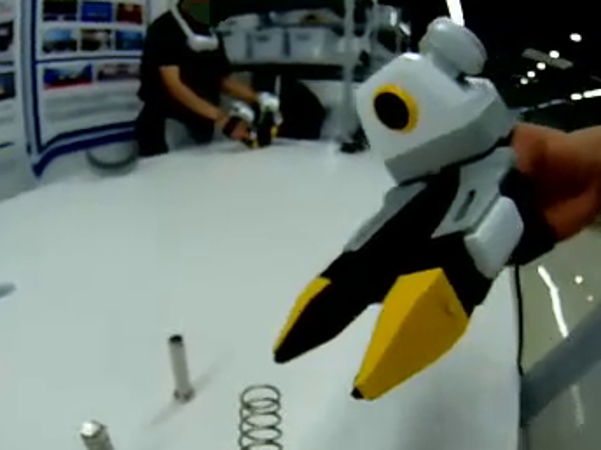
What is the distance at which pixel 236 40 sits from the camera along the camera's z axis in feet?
8.450

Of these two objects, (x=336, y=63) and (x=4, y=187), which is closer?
(x=4, y=187)

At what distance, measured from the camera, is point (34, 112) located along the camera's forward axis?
171.8cm

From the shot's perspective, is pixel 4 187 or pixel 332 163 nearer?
pixel 4 187

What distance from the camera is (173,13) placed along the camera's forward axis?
1.254 m

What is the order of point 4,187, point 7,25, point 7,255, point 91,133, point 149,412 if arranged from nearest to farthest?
point 149,412 → point 7,255 → point 4,187 → point 7,25 → point 91,133

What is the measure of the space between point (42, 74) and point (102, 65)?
1.498ft

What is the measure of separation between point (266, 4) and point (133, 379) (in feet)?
9.375

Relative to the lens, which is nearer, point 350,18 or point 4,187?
point 4,187

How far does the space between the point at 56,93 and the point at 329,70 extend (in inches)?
70.59

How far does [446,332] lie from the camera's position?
0.125 m

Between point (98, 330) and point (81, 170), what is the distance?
2.243m

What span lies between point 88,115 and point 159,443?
7.987ft

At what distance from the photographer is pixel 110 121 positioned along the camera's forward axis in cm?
226.2

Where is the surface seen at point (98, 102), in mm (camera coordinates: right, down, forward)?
(-1299, -889, 2136)

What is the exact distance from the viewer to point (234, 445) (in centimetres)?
21.8

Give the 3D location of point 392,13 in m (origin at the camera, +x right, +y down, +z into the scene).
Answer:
(0.911, -2.033, 3.034)

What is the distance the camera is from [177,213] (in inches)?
26.52

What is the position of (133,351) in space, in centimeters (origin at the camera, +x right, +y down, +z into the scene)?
(-15.2, 11.3, 29.9)

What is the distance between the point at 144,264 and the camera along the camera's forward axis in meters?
0.468

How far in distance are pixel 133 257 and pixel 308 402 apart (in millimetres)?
341

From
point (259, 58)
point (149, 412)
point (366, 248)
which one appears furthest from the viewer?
point (259, 58)

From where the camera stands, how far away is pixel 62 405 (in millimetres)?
223
